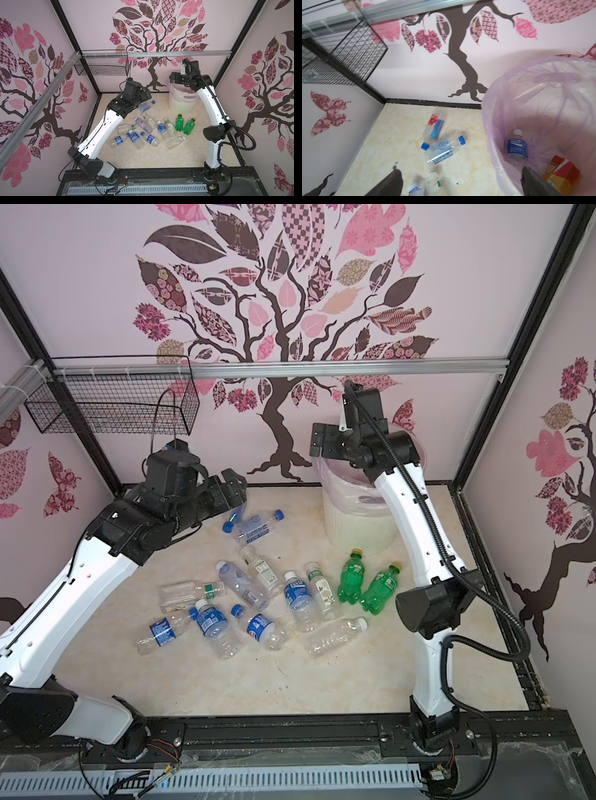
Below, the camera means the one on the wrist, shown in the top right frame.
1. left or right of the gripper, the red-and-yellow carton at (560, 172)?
Right.
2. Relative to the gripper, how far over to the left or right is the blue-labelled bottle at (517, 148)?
18.4 centimeters right.
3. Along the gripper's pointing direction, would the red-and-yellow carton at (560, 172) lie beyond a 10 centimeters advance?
Yes.
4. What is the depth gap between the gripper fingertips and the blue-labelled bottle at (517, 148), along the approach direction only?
23.0 centimeters.
